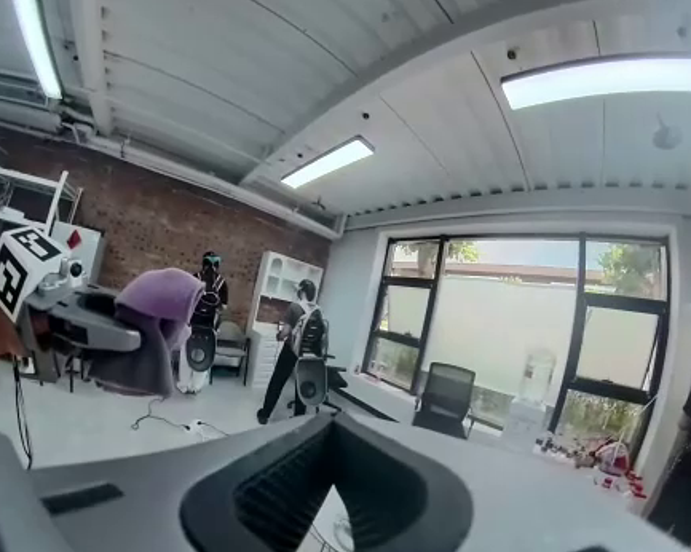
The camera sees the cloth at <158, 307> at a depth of nineteen centimetres.
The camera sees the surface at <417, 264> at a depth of three hundred fifty-eight centimetres.
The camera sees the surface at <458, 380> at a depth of two hundred twenty-seven centimetres.
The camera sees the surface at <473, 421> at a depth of one hundred seventy-nine centimetres.
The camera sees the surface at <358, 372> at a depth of three hundred fifty-nine centimetres.
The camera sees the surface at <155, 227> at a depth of two hundred sixty-four centimetres.
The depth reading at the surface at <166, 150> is two hundred seventy-one centimetres.
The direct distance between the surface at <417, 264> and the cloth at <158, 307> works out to three hundred sixty-three centimetres.
